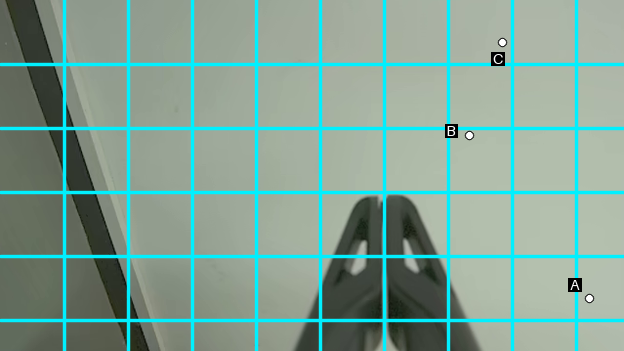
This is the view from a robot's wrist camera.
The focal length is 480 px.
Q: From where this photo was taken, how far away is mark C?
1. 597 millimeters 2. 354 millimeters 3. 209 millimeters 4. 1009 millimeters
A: 1.
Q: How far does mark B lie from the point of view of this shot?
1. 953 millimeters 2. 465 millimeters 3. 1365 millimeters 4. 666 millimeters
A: 4.
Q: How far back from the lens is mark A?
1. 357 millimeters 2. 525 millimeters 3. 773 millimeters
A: 3.
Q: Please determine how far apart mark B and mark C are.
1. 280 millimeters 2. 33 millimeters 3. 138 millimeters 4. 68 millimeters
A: 3.
